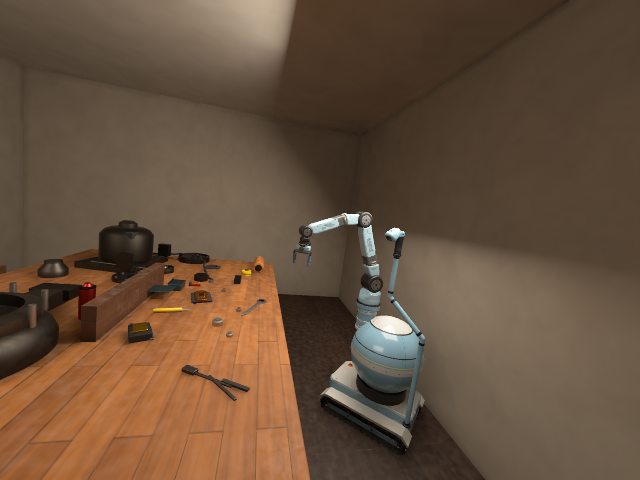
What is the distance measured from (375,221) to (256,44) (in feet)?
7.563

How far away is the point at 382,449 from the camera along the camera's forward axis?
1727 millimetres

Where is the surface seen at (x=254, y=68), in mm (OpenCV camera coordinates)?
(-651, -1705, 2602)

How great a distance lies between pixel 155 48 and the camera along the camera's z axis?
2.474 meters

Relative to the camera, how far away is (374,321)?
1955 millimetres

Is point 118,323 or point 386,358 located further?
point 386,358

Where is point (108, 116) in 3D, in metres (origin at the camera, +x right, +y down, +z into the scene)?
(-2.895, -1.690, 3.583)

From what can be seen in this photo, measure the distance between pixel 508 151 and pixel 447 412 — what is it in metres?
1.900

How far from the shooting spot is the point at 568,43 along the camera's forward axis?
140.5cm

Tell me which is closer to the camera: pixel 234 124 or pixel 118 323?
pixel 118 323

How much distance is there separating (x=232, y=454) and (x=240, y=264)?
2.306 metres

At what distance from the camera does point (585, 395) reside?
3.887 ft

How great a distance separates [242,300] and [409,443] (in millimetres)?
1452

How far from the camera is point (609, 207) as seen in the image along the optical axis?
117.0cm

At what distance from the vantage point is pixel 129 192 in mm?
3764

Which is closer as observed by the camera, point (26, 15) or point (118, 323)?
point (118, 323)

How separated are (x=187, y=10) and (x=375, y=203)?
8.756 ft

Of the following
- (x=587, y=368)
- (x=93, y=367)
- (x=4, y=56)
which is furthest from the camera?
(x=4, y=56)

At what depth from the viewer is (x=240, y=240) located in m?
4.193

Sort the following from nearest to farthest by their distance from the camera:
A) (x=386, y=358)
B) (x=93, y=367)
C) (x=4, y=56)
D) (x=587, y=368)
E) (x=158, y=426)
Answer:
(x=158, y=426) → (x=93, y=367) → (x=587, y=368) → (x=386, y=358) → (x=4, y=56)

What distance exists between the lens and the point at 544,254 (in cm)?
141.4

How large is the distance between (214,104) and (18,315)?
11.835 feet

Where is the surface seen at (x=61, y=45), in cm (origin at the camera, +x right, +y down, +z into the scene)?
(-262.2, -197.3, 265.5)
